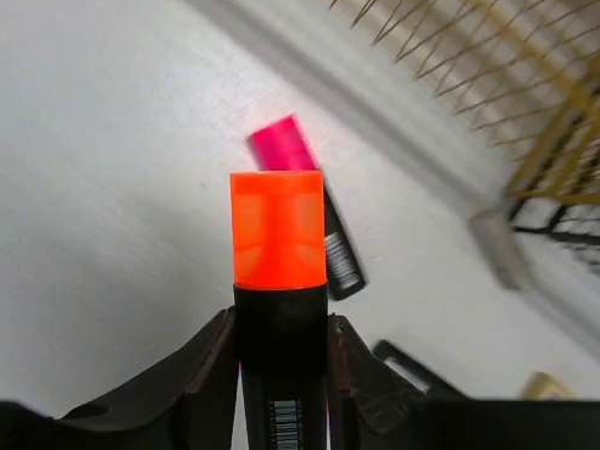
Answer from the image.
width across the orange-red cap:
1 inch
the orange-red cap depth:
5 inches
